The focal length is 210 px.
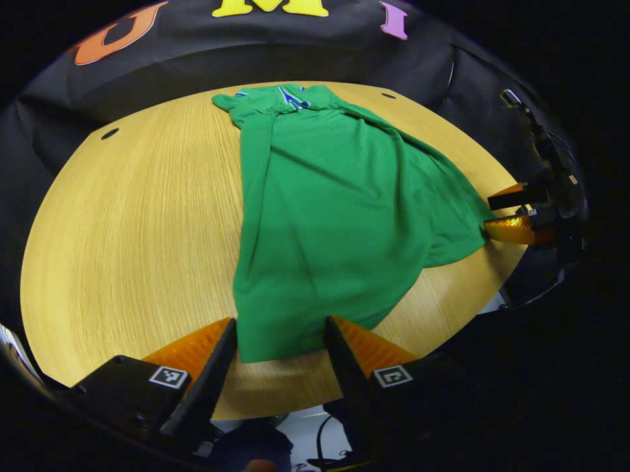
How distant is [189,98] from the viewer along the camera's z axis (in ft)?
1.17

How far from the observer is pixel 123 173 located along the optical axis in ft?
0.63

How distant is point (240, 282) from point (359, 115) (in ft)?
1.13

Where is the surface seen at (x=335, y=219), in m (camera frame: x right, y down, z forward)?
(0.018, -0.017, 0.183)

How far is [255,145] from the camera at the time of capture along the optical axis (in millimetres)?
227

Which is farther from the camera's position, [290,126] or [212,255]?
[290,126]

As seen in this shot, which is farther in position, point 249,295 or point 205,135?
point 205,135

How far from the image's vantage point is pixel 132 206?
166 millimetres

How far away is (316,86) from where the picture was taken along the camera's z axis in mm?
388

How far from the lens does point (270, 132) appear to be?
0.800ft

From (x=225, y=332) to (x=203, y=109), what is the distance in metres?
0.45

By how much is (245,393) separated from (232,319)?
65 millimetres

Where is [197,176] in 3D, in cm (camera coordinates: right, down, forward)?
(-12.8, -7.8, 19.9)

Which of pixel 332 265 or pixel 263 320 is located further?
pixel 332 265

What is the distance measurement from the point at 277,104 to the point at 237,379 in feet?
1.39

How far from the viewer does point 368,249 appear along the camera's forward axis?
17.2 cm

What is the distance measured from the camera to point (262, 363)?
0.12 m

